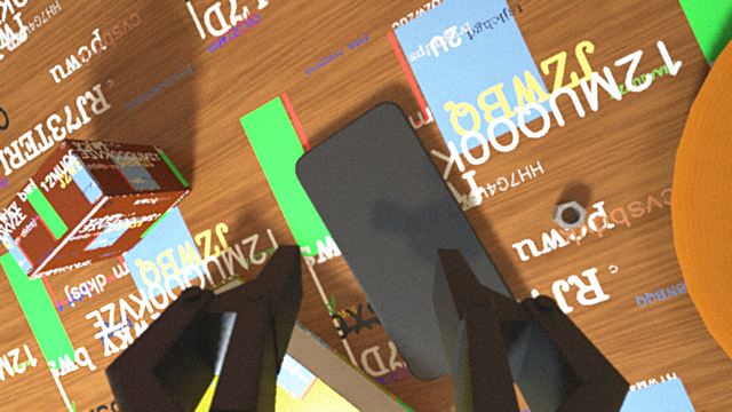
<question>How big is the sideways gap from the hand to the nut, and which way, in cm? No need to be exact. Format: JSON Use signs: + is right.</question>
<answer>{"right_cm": 10}</answer>
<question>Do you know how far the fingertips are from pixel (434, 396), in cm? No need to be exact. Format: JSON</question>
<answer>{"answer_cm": 14}</answer>
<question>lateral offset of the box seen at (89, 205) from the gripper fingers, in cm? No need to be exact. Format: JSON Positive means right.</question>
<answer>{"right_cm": -14}</answer>
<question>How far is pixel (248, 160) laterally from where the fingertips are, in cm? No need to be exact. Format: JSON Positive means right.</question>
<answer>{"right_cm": -8}</answer>
